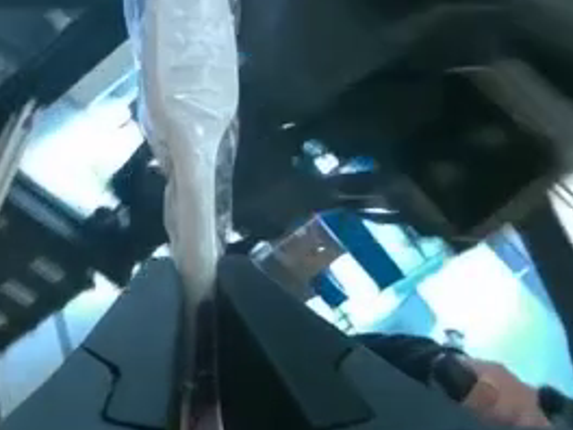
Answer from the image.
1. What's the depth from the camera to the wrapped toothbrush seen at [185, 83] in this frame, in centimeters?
Close to 9.9 cm.
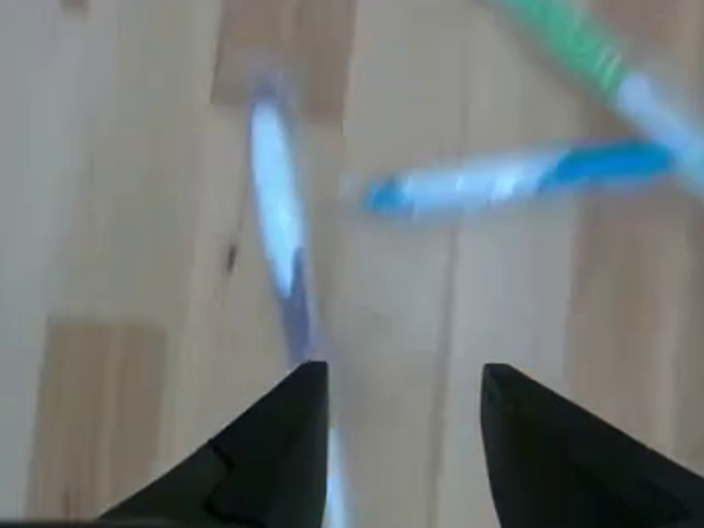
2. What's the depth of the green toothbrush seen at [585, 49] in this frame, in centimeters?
Close to 24.6 cm.
